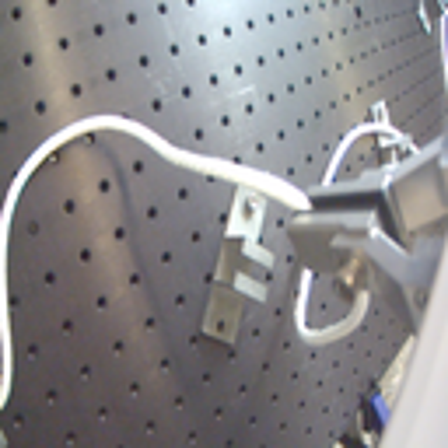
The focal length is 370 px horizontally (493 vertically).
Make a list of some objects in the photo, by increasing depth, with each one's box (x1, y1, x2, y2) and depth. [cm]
1. metal bracket: [203, 186, 273, 343], 25.0 cm
2. metal bracket: [368, 98, 413, 164], 37.7 cm

